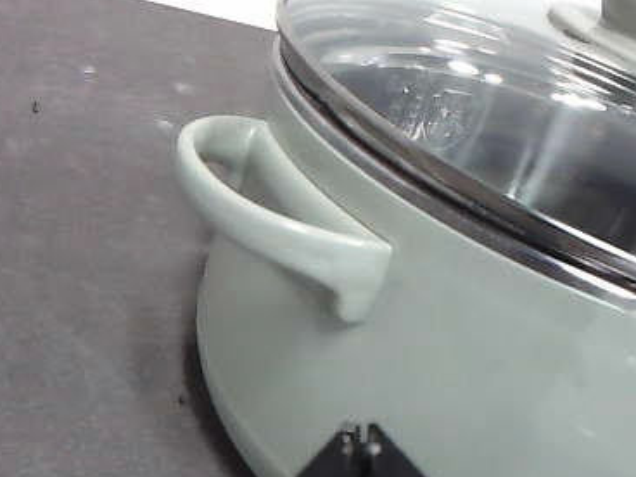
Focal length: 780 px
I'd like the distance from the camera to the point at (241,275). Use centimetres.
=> 26.5cm.
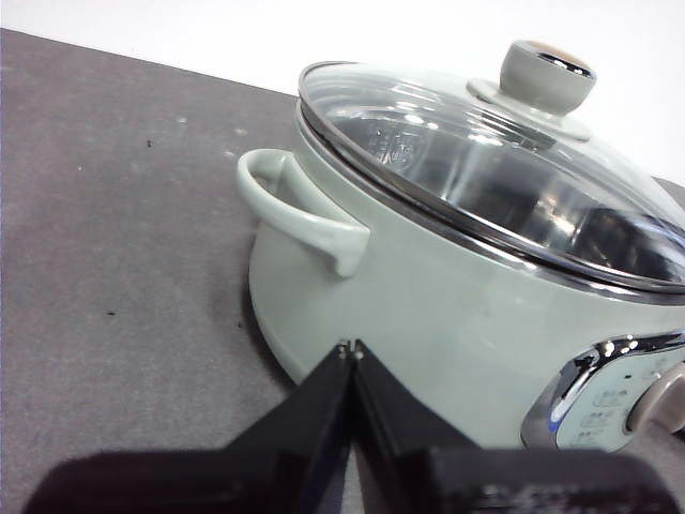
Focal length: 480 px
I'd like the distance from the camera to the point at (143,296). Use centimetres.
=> 30.8cm.
